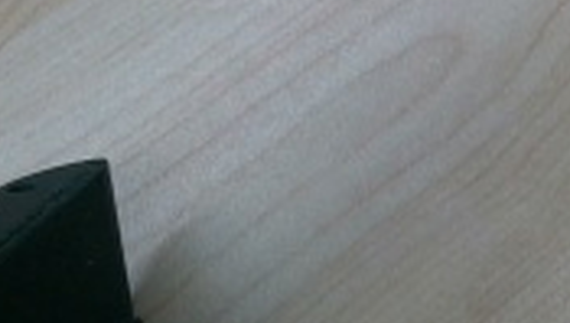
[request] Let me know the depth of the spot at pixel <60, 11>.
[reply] 12.2 centimetres from the camera.
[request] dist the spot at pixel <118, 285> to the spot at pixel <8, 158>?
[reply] I get 3.5 centimetres.
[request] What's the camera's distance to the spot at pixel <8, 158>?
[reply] Somewhere near 11.3 centimetres.
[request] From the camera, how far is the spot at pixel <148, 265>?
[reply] I'd estimate 10.4 centimetres.
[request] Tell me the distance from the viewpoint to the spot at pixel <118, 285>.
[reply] Maybe 8.9 centimetres.
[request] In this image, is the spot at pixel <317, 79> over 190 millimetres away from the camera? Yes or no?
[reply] no
